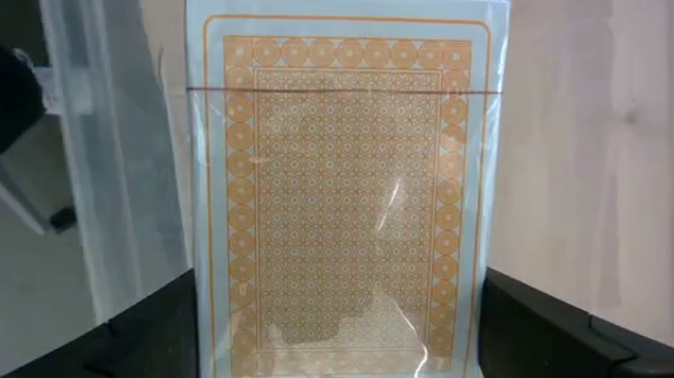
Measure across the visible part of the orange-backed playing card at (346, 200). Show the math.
True size ~ 6.4 cm
Endpoints: (194, 200), (492, 200)
Apparent size = 492 - 194 = 298 px
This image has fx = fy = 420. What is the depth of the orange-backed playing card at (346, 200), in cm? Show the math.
Distance = focal length * true size / apparent size = 420 * 6.4 / 298 = 9.0 cm
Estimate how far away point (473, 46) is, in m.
0.08
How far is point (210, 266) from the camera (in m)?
0.09
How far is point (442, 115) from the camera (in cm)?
8.6
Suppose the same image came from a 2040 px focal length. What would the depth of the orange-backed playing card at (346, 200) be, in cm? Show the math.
Distance = focal length * true size / apparent size = 2040 * 6.4 / 298 = 43.8 cm
